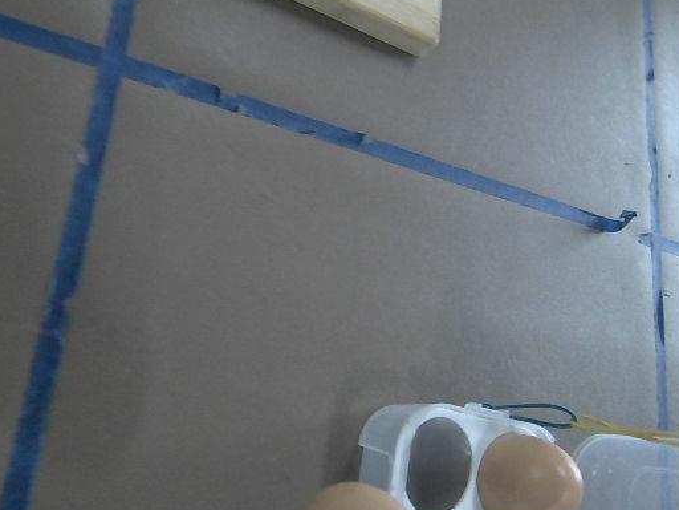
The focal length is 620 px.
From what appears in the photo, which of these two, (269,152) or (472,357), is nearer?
(269,152)

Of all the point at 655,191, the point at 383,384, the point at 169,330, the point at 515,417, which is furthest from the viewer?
the point at 655,191

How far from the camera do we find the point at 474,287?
355 mm

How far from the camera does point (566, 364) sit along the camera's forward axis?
389mm

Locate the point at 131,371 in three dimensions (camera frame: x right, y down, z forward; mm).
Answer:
(-82, 46, 243)

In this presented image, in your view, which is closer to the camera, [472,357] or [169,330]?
[169,330]

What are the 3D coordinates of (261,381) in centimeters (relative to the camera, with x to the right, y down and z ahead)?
(-3.4, 5.6, 27.3)

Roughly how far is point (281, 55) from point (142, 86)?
0.08m

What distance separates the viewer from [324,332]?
295 mm

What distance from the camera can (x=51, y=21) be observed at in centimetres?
24.6

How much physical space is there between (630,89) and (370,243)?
29.0 cm

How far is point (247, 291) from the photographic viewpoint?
0.28m

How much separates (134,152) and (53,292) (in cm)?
6.7

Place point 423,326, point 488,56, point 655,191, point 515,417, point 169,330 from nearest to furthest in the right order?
point 169,330, point 423,326, point 515,417, point 488,56, point 655,191

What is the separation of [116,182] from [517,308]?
0.790 ft

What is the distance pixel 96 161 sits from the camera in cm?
24.7

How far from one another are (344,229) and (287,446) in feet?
0.35

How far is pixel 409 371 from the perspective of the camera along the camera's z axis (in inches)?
12.59

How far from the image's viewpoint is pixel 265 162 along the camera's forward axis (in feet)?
0.96

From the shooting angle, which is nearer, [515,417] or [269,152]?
[269,152]

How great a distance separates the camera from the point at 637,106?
1.583 feet

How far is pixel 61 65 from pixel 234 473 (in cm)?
18.2

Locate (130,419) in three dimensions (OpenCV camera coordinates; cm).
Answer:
(-8.2, 6.4, 24.0)
